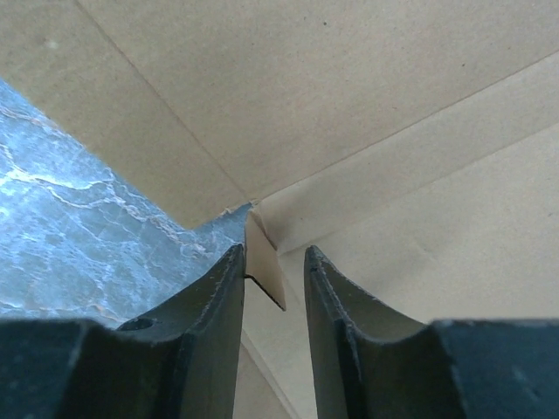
Please report the distance between the lens and pixel 368,228.
Answer:
16.0 centimeters
What's the camera's distance to pixel 292,105?
Answer:
12.8 centimeters
What is the Euclidean distance between pixel 127,218 and pixel 46,285?
Answer:
4.4 centimeters
Tell me the distance from the viewpoint to pixel 445,85.
Answer:
13.9 centimeters
Which is further off, pixel 432,136 or pixel 127,218?
Answer:
Pixel 127,218
Could you check if pixel 46,285 is closer to the camera than 35 centimeters? Return a boolean.
Answer:
True
What depth would a depth sensor at the camera report for pixel 396,132?
Answer:
14.9 centimeters
